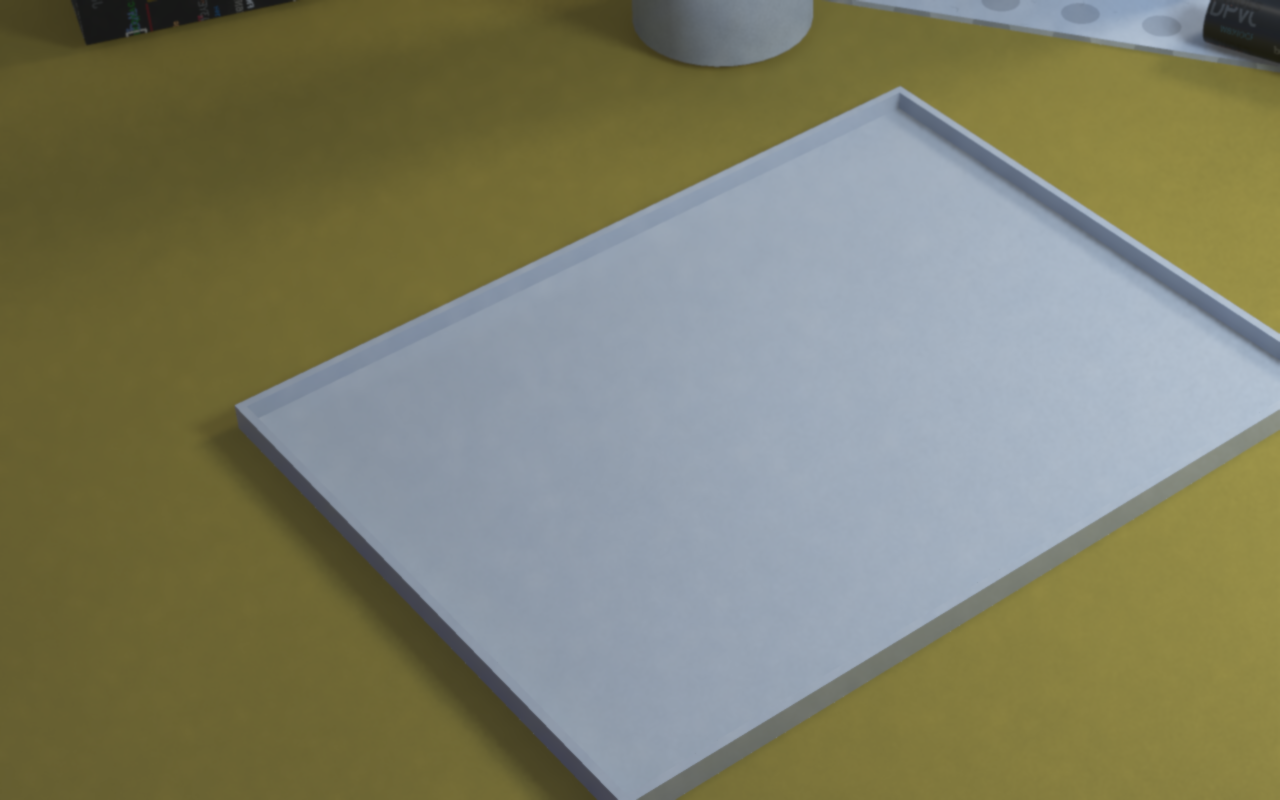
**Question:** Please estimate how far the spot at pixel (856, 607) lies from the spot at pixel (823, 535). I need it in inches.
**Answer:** 1.3 inches

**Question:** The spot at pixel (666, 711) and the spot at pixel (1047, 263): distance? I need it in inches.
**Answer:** 10.1 inches

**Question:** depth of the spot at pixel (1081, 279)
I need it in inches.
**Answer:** 35.7 inches

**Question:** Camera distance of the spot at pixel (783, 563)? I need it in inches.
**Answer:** 31.6 inches

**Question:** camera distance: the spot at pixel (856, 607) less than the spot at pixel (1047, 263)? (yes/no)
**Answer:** yes

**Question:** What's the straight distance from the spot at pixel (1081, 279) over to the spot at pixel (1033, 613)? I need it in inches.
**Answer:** 6.6 inches

